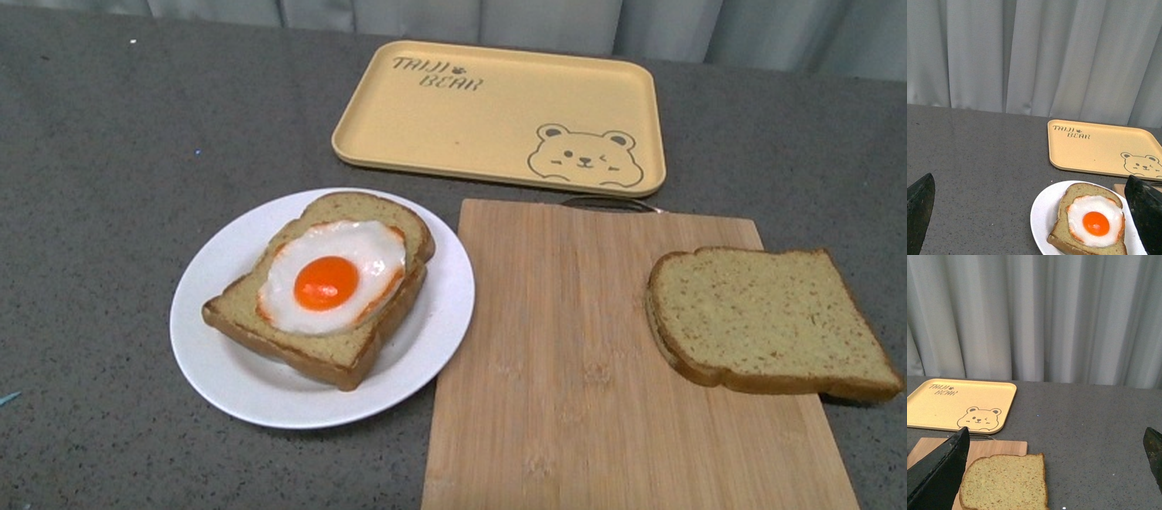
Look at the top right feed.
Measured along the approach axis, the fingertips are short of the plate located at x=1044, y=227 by 6.7 in.
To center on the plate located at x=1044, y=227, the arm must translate right.
